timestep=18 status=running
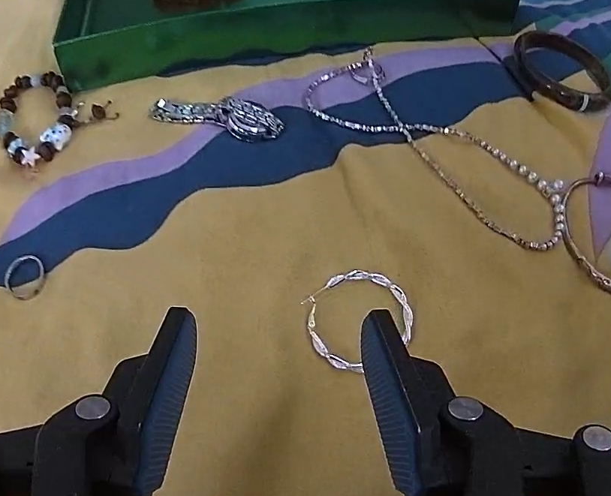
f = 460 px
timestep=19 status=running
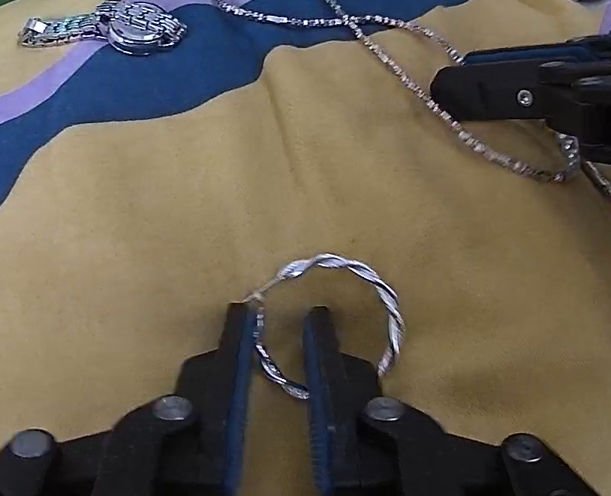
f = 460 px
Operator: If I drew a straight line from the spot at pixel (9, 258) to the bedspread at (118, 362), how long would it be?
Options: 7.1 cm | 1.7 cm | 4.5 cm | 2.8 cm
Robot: 4.5 cm
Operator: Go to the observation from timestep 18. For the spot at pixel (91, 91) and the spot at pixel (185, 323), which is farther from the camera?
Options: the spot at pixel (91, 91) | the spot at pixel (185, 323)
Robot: the spot at pixel (91, 91)
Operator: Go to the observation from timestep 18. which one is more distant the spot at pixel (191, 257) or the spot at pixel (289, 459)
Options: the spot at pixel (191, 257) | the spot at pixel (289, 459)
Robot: the spot at pixel (191, 257)
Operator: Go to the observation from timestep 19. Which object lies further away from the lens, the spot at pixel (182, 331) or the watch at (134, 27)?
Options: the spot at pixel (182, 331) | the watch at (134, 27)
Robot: the watch at (134, 27)
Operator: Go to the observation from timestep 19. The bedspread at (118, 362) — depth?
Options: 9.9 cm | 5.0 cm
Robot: 9.9 cm
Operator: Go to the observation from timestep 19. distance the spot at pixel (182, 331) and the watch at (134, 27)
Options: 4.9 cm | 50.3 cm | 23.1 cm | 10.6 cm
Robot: 10.6 cm
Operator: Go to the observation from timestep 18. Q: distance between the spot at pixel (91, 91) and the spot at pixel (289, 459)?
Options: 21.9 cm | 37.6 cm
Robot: 21.9 cm
